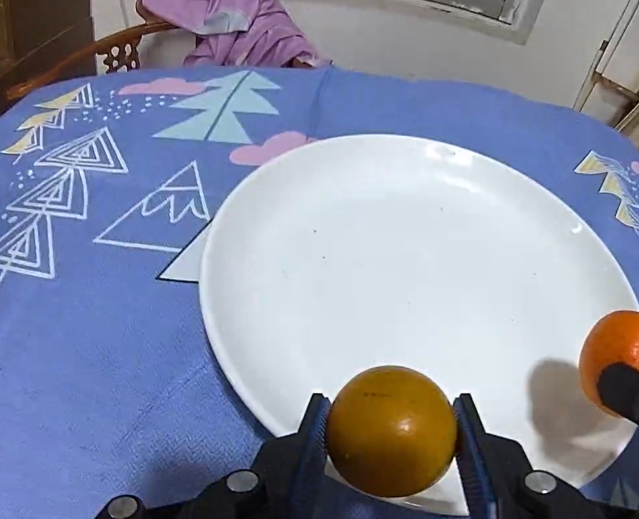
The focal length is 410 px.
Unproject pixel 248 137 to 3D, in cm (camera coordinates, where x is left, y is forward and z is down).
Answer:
(6.1, 32.3, -10.1)

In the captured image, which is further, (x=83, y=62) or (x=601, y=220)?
(x=83, y=62)

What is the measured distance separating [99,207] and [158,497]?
200 mm

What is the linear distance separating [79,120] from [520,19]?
1322 mm

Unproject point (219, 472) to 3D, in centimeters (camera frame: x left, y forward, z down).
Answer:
(4.7, 15.4, 8.9)

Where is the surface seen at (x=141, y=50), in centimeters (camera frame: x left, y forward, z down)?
(57.7, 105.8, -65.5)

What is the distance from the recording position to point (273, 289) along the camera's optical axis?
0.692ft

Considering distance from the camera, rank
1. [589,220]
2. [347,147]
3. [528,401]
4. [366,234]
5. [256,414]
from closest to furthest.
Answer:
[256,414] < [528,401] < [366,234] < [347,147] < [589,220]

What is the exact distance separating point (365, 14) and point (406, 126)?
929 mm

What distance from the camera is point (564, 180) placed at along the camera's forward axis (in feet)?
1.16

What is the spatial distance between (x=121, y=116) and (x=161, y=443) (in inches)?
12.14

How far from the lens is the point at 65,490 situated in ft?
0.45

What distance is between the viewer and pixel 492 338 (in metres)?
0.21

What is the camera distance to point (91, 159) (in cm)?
29.6

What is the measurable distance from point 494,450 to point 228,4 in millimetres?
989

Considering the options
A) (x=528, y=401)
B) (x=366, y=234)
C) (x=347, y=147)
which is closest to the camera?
(x=528, y=401)

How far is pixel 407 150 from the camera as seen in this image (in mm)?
284

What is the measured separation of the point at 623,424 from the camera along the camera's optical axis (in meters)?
0.14

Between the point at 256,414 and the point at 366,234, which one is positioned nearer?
the point at 256,414

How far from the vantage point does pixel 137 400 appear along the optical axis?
172 millimetres

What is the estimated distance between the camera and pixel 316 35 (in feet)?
3.64

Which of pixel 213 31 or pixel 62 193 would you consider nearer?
pixel 62 193

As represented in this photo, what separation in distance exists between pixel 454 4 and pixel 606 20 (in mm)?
524
